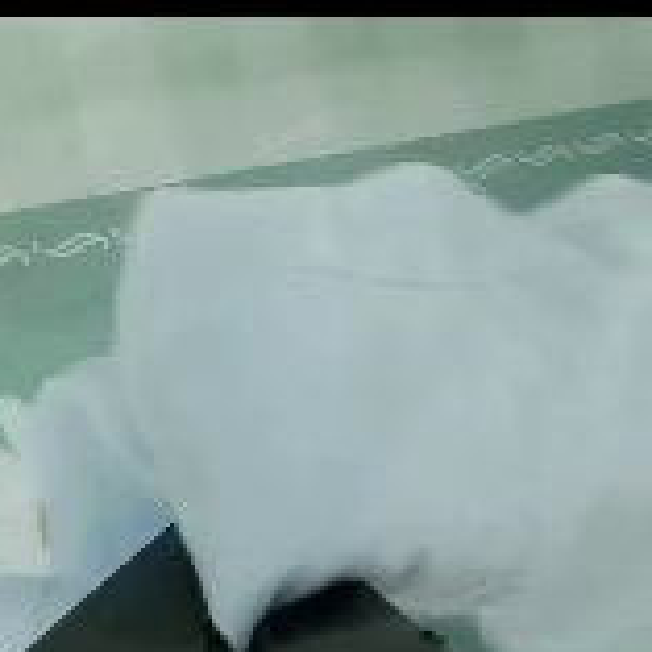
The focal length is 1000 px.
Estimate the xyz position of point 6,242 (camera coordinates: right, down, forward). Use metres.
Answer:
(-0.132, -0.035, 0.408)

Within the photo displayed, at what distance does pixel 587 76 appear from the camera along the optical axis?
0.533 m

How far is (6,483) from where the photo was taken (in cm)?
39.2

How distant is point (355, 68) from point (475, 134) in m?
0.069

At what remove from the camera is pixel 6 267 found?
406mm

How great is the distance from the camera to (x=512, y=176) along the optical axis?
0.507 metres

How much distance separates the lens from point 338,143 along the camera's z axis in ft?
1.552

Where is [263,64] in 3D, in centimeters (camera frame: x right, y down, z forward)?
(-2.9, -12.0, 46.5)

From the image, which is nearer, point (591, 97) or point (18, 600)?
point (18, 600)

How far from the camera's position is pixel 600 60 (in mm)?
538

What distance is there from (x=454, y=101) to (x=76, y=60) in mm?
184

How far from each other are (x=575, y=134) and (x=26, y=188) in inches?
10.93

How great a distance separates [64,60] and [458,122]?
0.191m

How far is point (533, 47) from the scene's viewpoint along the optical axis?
52.3cm

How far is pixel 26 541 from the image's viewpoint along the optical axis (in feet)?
1.281

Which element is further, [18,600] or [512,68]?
[512,68]

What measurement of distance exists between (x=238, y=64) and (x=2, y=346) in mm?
169

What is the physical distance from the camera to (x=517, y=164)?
20.04 inches

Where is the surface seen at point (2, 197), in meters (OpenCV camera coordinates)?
(-0.135, -0.054, 0.410)

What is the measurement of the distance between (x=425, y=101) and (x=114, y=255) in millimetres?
174
